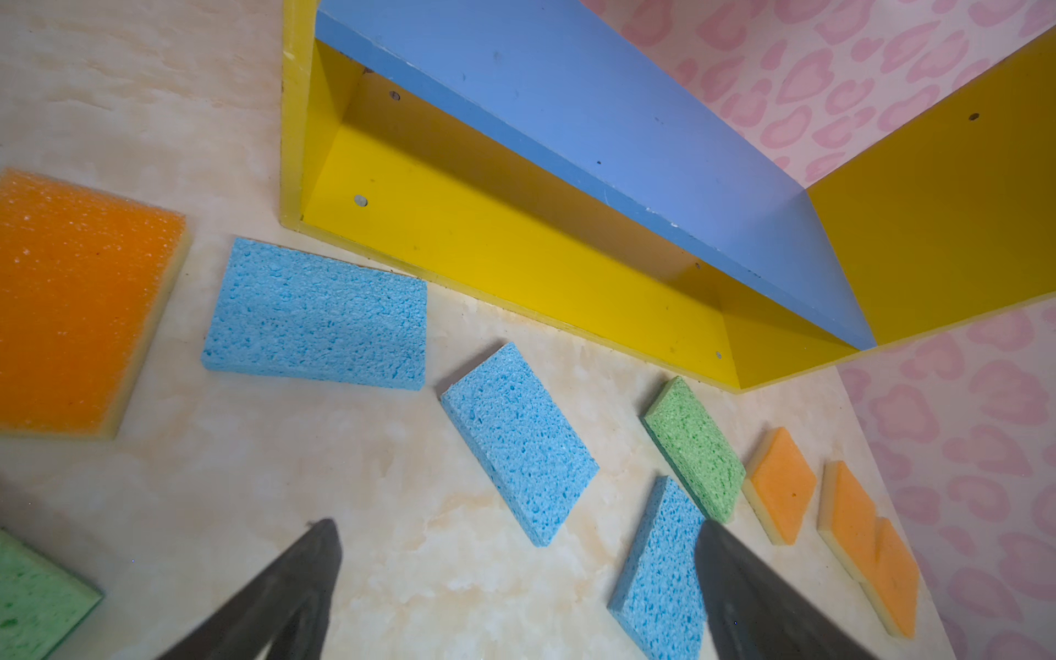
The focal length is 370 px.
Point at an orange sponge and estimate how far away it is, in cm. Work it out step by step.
Location: (93, 251)
Edge pixels: (94, 191), (94, 437)
Span in the image = 437 − 191 = 246 px
Physical span ≈ 12.0 cm
Distance from the camera = focal length × physical span / span in the image = 370 × 12.0 / 246 = 18.0 cm
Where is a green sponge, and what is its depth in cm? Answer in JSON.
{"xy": [680, 424], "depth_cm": 35.4}
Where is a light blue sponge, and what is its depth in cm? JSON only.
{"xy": [658, 601], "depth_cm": 27.3}
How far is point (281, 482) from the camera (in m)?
0.201
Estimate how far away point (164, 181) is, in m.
0.229
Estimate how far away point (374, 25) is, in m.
0.165
